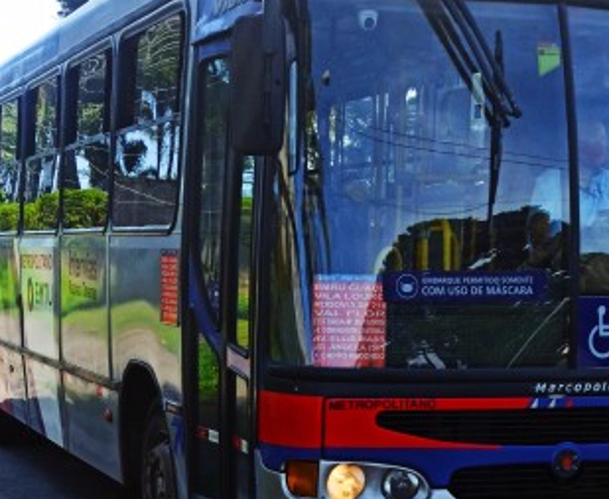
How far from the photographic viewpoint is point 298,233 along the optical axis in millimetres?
5779

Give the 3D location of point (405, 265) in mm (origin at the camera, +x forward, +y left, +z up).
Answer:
(5728, -403, -63)

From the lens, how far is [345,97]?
5.81 meters

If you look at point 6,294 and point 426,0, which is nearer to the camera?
point 426,0

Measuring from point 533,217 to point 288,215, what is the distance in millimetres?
1015

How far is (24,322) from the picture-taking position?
35.5 ft

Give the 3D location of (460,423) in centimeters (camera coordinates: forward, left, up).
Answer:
(578, -63, -70)

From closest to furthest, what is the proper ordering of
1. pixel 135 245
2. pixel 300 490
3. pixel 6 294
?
pixel 300 490 → pixel 135 245 → pixel 6 294

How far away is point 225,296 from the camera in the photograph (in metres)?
6.35

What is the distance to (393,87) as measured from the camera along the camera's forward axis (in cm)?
582

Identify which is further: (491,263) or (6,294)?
(6,294)

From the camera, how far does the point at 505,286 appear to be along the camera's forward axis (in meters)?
5.81

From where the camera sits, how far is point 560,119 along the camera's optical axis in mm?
5941

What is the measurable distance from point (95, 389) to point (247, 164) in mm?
3042

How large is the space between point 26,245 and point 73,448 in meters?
1.92

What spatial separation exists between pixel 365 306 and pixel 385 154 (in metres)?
0.63

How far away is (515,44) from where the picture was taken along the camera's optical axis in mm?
5987

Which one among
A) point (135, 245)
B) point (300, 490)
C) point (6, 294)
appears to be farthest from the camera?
point (6, 294)

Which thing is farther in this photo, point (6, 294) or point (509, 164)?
point (6, 294)

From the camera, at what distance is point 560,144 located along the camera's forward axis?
593 cm

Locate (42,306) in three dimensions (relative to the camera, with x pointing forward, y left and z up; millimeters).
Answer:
(10180, 1845, -402)

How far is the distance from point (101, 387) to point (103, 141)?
149 centimetres

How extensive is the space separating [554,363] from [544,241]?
505 mm
